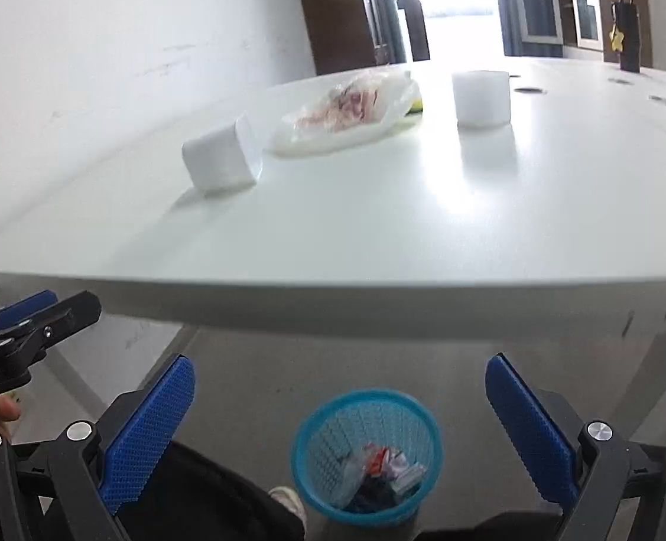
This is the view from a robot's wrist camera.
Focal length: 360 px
Figure out the depth difference between point 429,58 and the closer point 357,80
Report lengths in m.

Approximately 2.646 m

Does point 172,95 sit beyond the 0.7 m mark from the camera? Write 1 for yes and 0 for no.

1

is the camera less than 0.35 m away from point 71,165
Write 1 for yes and 0 for no.

0

Which is closest to the camera between point 425,397 and point 227,14?

Point 425,397

